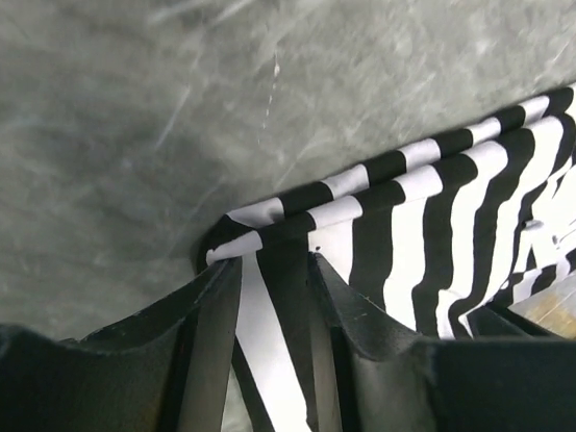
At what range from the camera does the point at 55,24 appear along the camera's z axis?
0.295ft

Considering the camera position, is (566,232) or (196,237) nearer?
(196,237)

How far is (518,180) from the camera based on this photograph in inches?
8.30

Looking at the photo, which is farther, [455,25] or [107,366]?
[455,25]

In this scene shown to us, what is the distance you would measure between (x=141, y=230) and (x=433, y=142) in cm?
12.6

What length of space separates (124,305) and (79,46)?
85 millimetres

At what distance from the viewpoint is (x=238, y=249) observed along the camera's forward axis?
141 millimetres

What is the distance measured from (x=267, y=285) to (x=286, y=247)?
1.9 centimetres

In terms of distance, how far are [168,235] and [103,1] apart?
7.1 centimetres

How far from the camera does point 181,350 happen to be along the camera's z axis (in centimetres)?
7.0

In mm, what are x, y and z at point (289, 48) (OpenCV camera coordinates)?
(0, -51, 122)

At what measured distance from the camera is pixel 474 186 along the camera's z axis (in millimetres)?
193

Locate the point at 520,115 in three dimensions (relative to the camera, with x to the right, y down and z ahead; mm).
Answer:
(113, -49, 197)

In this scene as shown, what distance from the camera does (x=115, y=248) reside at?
0.128m

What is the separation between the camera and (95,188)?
0.114m

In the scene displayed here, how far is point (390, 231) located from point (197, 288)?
0.337 ft

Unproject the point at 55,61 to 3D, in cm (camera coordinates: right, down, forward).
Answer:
(-5.4, -3.6, 9.4)

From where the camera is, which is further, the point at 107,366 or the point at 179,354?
the point at 179,354

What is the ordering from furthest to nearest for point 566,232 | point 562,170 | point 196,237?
point 566,232
point 562,170
point 196,237

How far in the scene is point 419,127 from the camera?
6.72 inches

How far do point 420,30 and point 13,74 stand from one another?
0.415ft

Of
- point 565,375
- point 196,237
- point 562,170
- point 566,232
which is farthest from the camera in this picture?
point 566,232

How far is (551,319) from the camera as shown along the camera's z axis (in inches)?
18.08
